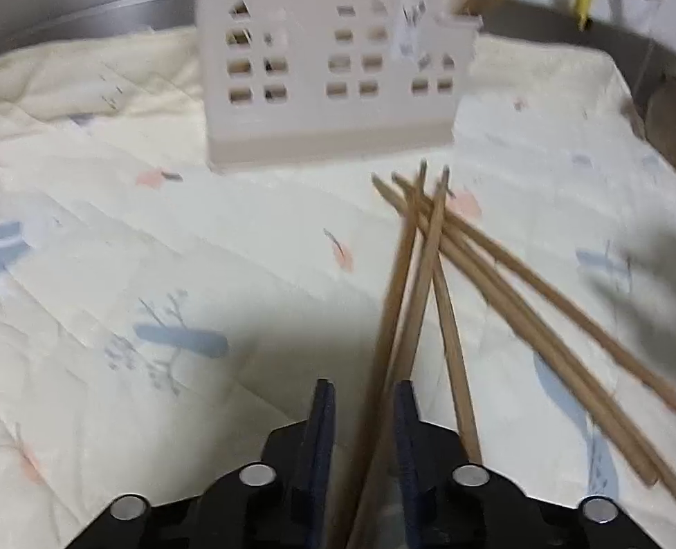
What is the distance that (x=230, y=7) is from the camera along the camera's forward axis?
20.0 cm

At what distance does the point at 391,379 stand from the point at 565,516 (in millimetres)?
114

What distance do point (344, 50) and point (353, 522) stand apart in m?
0.249

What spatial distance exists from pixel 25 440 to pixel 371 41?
283 millimetres

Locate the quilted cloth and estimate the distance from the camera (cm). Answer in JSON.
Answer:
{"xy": [84, 268], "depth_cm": 20.8}

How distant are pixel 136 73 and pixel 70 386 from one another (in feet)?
0.773

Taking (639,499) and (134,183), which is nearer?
(639,499)

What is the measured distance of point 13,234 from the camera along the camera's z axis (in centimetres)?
21.2

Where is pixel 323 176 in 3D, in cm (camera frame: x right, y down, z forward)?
(-1.0, -6.6, 28.0)

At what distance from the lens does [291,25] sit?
0.712ft

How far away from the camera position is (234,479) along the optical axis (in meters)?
0.075

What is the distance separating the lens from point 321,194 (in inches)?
10.46

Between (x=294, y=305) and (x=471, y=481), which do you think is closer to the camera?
(x=471, y=481)

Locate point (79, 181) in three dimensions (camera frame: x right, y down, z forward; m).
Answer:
(-0.182, -0.066, 0.255)

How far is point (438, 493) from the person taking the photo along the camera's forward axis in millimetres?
74

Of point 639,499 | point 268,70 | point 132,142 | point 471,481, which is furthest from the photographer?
point 132,142

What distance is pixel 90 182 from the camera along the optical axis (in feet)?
0.843

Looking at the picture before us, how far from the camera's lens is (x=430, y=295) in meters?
0.212
